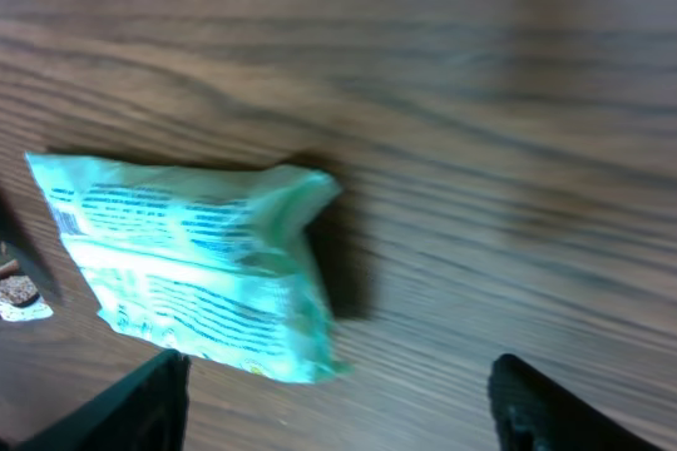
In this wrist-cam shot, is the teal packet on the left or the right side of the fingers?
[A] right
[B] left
B
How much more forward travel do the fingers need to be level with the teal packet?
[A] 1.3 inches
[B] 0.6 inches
A
